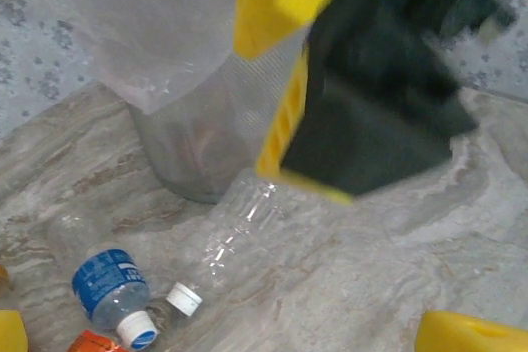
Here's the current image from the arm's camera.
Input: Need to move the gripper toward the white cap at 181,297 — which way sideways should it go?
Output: left
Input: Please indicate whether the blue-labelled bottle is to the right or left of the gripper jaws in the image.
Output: left
